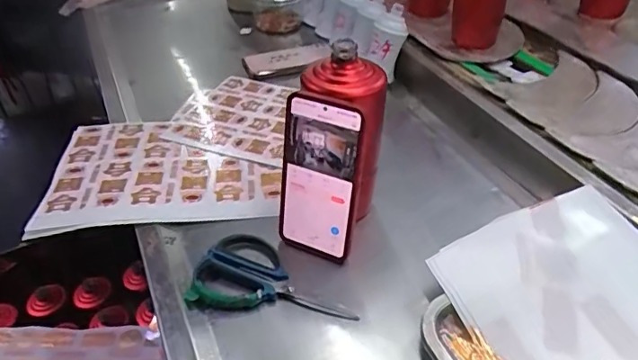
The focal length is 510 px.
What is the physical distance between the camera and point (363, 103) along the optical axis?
483 millimetres

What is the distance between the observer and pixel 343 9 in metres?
0.947

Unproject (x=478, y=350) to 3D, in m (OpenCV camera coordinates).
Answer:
(0.138, 0.148, 0.444)

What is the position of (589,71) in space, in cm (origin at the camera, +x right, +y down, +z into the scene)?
(41.7, -16.7, 78.8)

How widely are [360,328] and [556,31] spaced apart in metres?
0.649

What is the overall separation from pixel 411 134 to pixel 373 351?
0.343m

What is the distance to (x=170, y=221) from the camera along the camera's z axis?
1.900ft

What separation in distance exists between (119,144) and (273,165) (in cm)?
20.7

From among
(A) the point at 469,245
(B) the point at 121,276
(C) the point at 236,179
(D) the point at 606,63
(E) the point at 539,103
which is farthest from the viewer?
(B) the point at 121,276

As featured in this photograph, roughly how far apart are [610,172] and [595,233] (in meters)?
0.128

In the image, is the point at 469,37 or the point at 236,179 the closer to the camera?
the point at 236,179

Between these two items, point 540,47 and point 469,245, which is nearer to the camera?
point 469,245

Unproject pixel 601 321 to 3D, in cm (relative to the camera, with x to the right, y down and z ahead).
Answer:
(25.1, 12.6, 45.5)

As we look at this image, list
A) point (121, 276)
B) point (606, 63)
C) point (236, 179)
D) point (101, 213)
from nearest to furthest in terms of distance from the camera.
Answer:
point (101, 213), point (236, 179), point (606, 63), point (121, 276)

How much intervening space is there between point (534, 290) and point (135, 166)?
1.587 ft

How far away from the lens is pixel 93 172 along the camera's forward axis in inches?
25.47

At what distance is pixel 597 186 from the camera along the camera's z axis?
1.849ft

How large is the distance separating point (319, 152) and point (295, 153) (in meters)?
0.030

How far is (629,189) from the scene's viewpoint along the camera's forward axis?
574 mm

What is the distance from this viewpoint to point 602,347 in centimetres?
44.0

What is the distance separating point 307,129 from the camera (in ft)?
1.586

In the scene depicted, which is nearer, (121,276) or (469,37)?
(469,37)

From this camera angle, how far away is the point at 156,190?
61.6 centimetres
